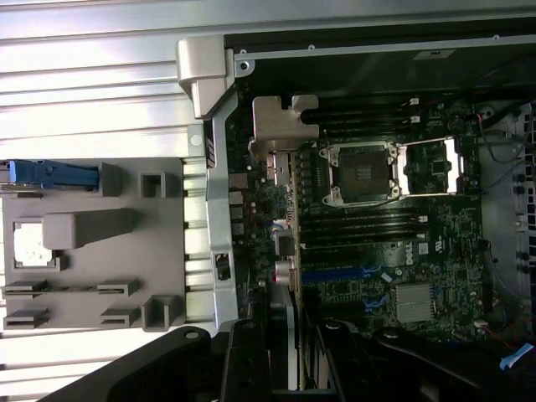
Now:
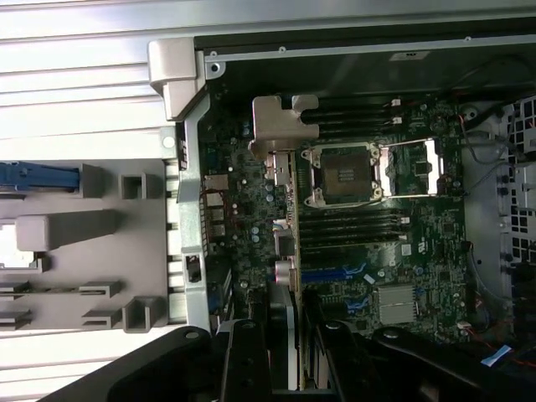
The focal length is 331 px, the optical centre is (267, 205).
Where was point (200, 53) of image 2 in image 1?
[230, 51]
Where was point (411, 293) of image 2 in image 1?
[428, 292]
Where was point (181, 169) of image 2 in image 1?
[208, 167]
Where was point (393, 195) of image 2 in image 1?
[411, 194]
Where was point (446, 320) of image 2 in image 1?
[463, 318]
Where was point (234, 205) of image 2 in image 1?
[253, 204]
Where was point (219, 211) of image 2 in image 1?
[238, 210]
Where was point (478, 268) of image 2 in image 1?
[496, 266]
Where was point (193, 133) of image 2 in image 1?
[221, 131]
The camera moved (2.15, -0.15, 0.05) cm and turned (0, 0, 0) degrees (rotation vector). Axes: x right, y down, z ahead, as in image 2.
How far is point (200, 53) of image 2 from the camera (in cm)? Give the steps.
In image 1: (230, 51)
Lens distortion: small
With the camera's turn undone = (230, 51) rotated by (0, 0, 0) degrees = (230, 51)
Disparity in x = 230 − 200 = 30 px
Pixels from centre = 230 − 267 = -37 px
Depth = (focal length × move right − pixels from centre × move ahead) / disparity = (331 × 2.15 − (-37) × 0.05) / 30 = (711.65 − (-1.85)) / 30 = 713.5 / 30 = 23.8 cm
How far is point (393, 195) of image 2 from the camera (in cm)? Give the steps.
In image 1: (411, 194)
Lens distortion: small
With the camera's turn undone = (411, 194) rotated by (0, 0, 0) degrees = (411, 194)
Disparity in x = 411 − 393 = 18 px
Pixels from centre = 411 − 267 = 144 px
Depth = (focal length × move right − pixels from centre × move ahead) / disparity = (331 × 2.15 − 144 × 0.05) / 18 = (711.65 − 7.2) / 18 = 704.45 / 18 = 39.1 cm
